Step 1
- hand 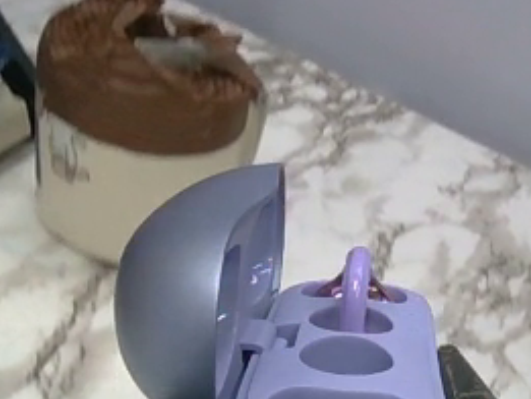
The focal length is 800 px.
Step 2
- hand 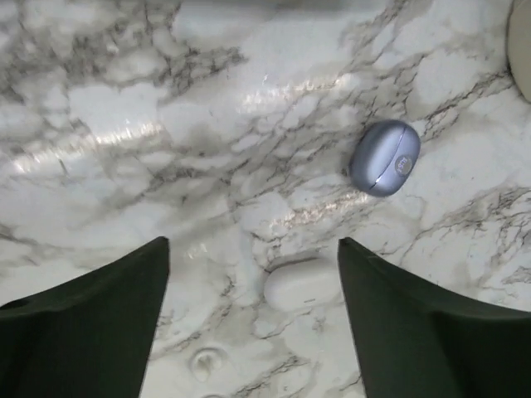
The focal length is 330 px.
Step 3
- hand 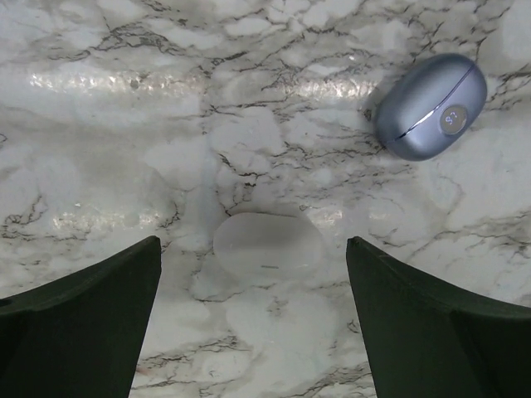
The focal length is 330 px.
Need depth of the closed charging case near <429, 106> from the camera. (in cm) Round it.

17

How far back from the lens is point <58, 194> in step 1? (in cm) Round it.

47

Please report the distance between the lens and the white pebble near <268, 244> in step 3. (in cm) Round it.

21

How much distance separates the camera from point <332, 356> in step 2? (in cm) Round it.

30

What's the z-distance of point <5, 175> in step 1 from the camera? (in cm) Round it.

53

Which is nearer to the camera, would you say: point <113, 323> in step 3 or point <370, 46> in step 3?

point <113, 323> in step 3

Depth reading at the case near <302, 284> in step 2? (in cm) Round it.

28

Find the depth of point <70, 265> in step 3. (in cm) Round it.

20

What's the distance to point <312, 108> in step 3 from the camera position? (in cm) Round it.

19

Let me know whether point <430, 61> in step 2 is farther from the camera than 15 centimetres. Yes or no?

yes

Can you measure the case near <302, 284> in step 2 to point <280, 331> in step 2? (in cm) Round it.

5

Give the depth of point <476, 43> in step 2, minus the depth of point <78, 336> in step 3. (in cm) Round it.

18

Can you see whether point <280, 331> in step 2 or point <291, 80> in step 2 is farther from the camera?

point <280, 331> in step 2

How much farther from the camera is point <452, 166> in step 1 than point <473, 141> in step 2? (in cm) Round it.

35

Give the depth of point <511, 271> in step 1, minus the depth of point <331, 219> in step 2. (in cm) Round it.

27

